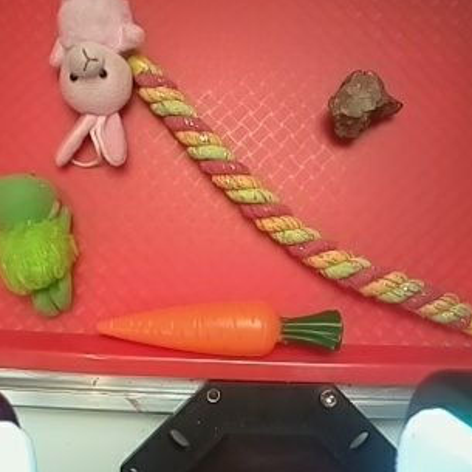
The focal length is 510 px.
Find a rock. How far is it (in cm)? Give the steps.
Pixel: (362, 104)
Edges: (332, 118), (385, 86)
Size in pixels = √((385 − 332)² + (118 − 86)²) = 62 px
Physical size ≈ 3.2 cm
Distance from the camera = focal length × physical size / size in pixels = 510 × 3.2 / 62 = 26.3 cm
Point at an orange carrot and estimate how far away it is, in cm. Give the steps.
Pixel: (218, 328)
Edges: (98, 329), (342, 329)
Size in pixels = 342 − 98 = 244 px
Physical size ≈ 12.9 cm
Distance from the camera = focal length × physical size / size in pixels = 510 × 12.9 / 244 = 27.0 cm
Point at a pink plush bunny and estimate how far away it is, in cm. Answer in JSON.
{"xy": [95, 59], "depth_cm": 27.0}
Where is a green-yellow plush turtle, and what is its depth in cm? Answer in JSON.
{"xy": [27, 245], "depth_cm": 26.6}
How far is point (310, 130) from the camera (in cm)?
29.1
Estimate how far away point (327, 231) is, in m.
0.29
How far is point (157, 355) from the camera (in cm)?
26.8
